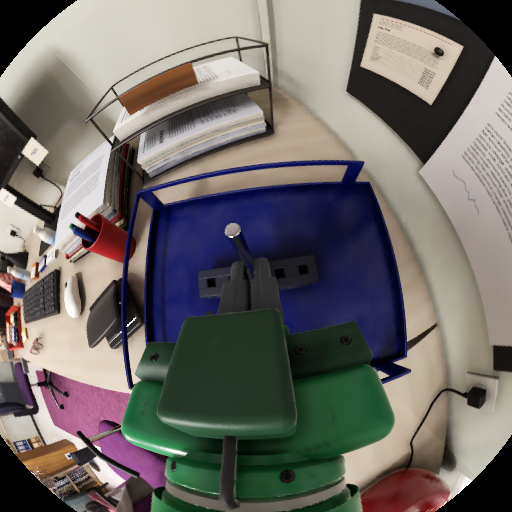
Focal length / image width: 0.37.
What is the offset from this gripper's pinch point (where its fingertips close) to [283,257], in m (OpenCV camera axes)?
(0.037, -0.013, 0.073)

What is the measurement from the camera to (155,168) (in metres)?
0.359

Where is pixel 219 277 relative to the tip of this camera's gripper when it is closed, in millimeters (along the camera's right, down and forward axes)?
(-37, 9, 43)

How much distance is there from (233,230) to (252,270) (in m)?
0.072

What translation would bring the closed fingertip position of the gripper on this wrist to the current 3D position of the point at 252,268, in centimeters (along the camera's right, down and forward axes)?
(0.0, -0.5, -0.7)

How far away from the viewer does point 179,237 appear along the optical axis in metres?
0.254

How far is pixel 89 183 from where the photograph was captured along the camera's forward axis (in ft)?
1.003

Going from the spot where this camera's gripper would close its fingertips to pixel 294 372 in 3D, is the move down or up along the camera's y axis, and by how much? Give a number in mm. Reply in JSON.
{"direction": "down", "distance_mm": 24}

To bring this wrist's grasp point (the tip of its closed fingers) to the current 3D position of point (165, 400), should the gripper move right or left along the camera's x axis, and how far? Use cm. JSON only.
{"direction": "left", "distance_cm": 1.8}

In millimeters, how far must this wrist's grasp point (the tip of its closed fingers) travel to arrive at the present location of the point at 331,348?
105

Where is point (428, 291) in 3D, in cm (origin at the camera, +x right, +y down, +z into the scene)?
(32.8, 6.7, 24.7)

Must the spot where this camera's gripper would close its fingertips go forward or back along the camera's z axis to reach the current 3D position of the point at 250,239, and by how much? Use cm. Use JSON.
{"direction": "forward", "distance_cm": 8.4}

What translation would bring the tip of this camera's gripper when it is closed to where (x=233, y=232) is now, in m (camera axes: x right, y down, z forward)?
(-0.008, -0.026, -0.070)

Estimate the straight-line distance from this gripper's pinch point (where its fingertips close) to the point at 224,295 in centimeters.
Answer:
4.8

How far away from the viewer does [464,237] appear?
14.4 centimetres

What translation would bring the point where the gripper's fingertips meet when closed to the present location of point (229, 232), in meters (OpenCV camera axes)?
(-0.010, -0.026, -0.070)

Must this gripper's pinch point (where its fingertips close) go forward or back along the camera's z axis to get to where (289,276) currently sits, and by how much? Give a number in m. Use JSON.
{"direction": "forward", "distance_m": 0.036}

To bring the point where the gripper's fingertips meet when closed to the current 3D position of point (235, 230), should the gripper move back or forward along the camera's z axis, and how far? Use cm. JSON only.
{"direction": "back", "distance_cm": 7.0}
